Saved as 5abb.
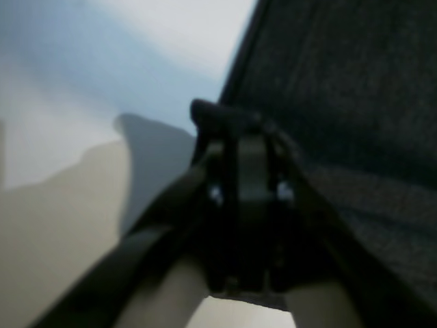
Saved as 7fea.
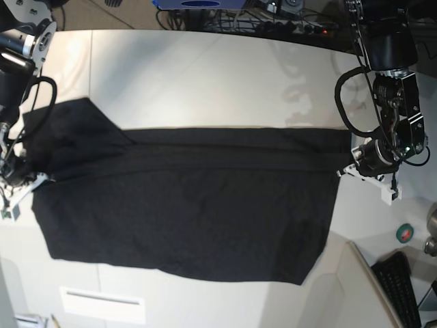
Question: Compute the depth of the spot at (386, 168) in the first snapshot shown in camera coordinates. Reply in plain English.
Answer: It's roughly 18.1 cm from the lens.

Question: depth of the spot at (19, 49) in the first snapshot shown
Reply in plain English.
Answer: I'd say 15.9 cm.

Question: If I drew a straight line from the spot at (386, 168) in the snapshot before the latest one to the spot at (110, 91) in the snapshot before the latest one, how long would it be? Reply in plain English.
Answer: Roughly 13.6 cm.

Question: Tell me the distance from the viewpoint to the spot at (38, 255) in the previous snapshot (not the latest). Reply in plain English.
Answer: Around 17.0 cm.

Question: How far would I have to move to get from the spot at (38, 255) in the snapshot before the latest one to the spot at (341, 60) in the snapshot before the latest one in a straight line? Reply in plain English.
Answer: approx 16.8 cm

